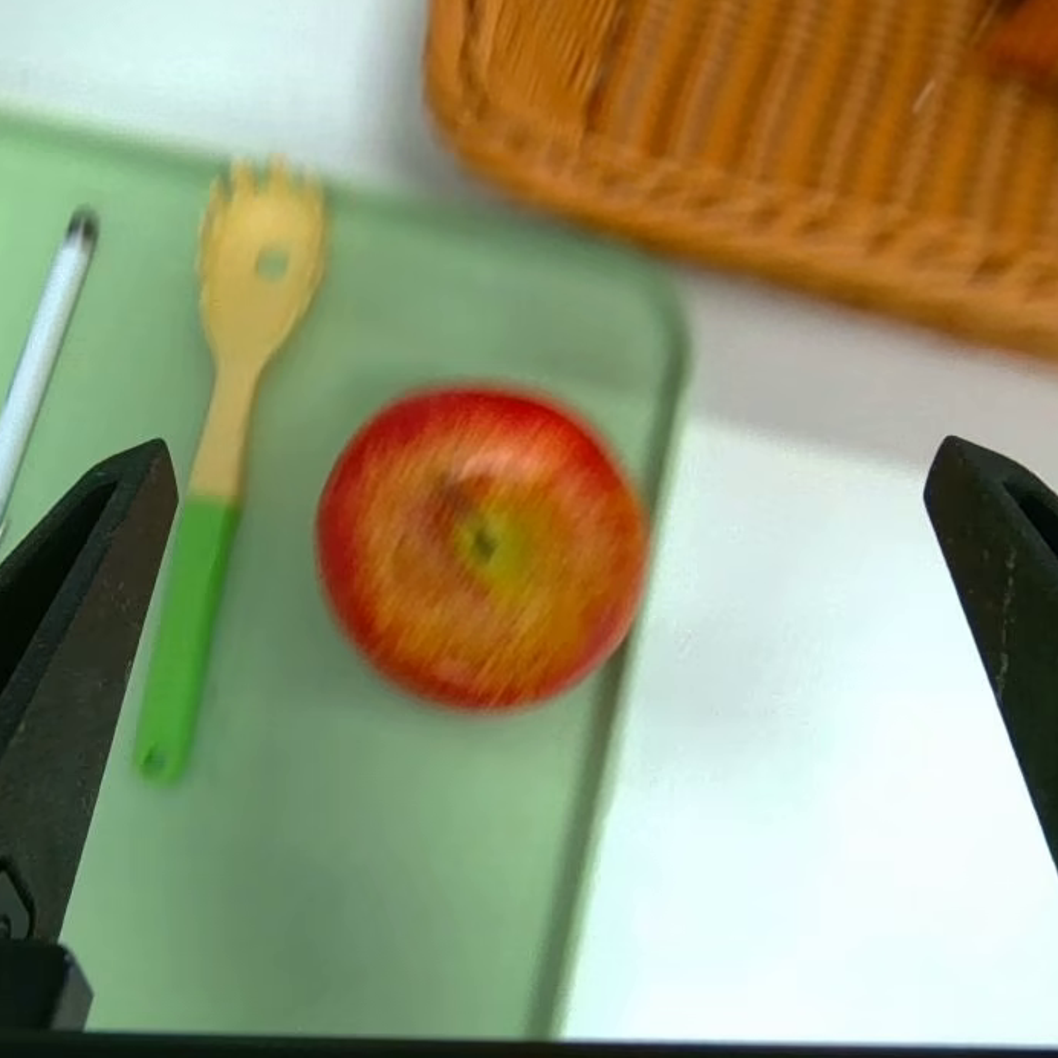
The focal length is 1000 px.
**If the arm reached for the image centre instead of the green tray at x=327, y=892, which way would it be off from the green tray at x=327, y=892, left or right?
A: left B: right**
B: right

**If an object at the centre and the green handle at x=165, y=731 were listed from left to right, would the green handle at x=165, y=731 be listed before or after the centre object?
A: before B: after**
A: before

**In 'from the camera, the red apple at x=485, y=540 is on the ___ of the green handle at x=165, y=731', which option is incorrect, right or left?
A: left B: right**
A: left

